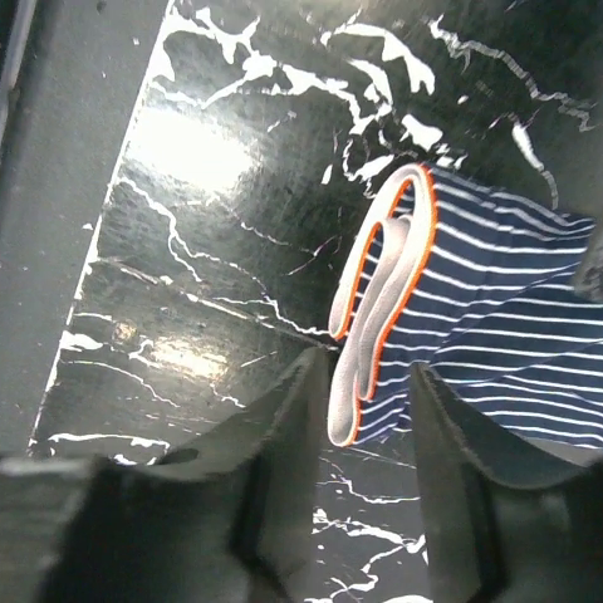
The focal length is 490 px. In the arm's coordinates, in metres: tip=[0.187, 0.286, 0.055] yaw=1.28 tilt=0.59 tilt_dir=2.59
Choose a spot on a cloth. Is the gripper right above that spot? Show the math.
Cloth: at (459, 269)
Where the gripper would land: (356, 356)
Offset right in the image ~ 0.030 m
Offset up in the image ~ 0.030 m
Image right, in the arm's axes = (cos(yaw), sin(yaw)) = (cos(1.28), sin(1.28)) = (0.287, 0.958)
Image up, in the arm's axes = (-sin(yaw), cos(yaw)) = (-0.958, 0.287)
Move = offset right * image right + offset up * image up = 0.030 * (0.287, 0.958) + 0.030 * (-0.958, 0.287) = (-0.020, 0.037) m
Goal = tip + move = (0.187, 0.286) + (-0.020, 0.037) = (0.167, 0.323) m
Distance to move = sqrt((-0.020)**2 + 0.037**2) = 0.042 m
Lined up (within 0.02 m)? 0.042 >= 0.02, so no
